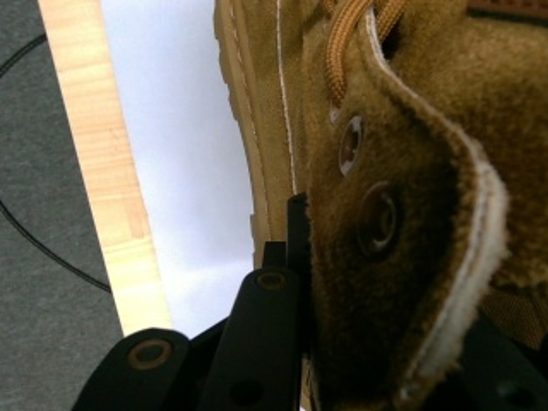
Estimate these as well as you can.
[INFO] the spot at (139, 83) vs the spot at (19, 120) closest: The spot at (139, 83).
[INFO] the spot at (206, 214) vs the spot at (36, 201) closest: The spot at (206, 214).
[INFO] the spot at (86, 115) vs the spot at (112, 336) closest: The spot at (86, 115).
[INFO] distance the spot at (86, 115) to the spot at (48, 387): 99.1cm.
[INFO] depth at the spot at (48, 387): 99.8cm.
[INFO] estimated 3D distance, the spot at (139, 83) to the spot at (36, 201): 80.0cm.
